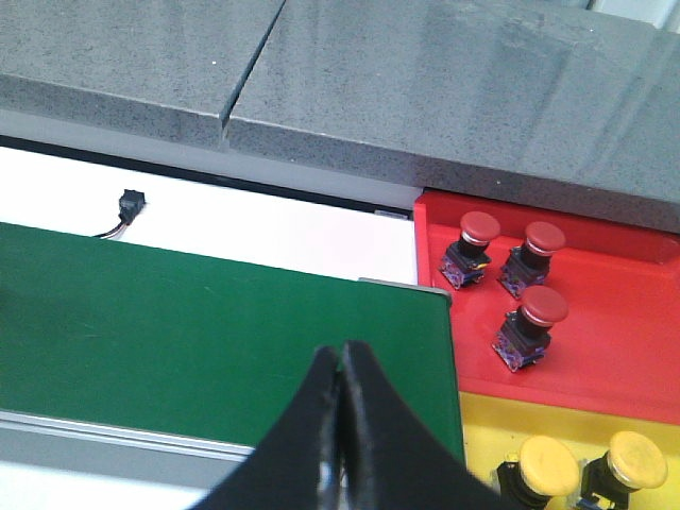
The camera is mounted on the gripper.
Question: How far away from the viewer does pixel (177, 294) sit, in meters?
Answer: Roughly 0.386 meters from the viewpoint.

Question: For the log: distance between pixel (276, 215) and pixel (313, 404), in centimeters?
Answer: I'd say 49.5 centimeters.

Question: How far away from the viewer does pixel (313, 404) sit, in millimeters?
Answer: Pixel (313, 404) sits about 86 millimeters away.

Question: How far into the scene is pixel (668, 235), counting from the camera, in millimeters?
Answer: About 582 millimeters from the camera.

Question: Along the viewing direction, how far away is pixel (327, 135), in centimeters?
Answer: Estimated at 53.0 centimeters.

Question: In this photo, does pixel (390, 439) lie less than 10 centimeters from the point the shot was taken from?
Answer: Yes.

